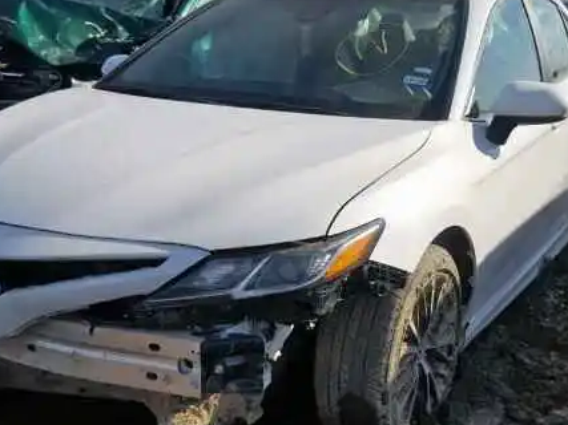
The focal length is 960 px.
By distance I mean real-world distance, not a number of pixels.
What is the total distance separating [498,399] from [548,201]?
1046 mm

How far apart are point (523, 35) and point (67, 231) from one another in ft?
8.15

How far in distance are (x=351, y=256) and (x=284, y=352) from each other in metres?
0.41

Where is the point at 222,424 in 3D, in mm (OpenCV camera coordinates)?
(-177, 613, 2764)

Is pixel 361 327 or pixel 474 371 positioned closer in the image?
pixel 361 327

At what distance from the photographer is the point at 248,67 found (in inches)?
153

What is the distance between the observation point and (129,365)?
8.46 feet

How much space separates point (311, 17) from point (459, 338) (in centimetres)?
147

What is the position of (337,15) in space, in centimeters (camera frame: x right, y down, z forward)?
(22, -83, 401)

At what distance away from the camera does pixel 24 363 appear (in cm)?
269

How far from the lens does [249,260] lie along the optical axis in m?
2.60

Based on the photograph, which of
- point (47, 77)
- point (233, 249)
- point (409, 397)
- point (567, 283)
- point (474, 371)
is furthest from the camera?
point (47, 77)

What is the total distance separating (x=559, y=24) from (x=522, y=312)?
1.50 meters

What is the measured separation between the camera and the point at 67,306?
259 cm

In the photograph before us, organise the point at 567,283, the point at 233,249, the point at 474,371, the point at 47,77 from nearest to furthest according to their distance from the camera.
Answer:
the point at 233,249, the point at 474,371, the point at 567,283, the point at 47,77

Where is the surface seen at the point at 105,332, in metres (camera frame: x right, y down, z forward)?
(-0.48, 0.33, 2.58)

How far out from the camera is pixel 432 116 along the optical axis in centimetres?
343

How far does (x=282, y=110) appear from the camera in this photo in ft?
11.7

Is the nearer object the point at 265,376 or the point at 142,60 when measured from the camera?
the point at 265,376

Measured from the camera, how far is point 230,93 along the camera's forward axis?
3.74 metres

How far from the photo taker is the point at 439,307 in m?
3.29

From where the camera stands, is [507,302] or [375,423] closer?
[375,423]

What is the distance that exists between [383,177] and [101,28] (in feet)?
17.7
